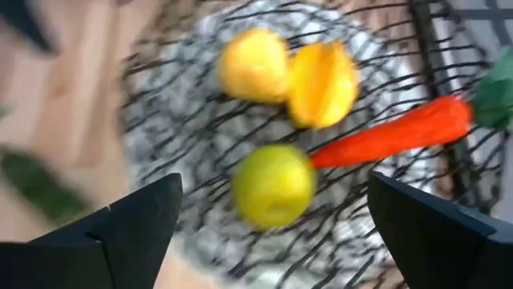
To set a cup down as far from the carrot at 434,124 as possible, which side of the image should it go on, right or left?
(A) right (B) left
(B) left

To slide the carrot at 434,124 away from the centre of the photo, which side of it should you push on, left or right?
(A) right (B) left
(B) left

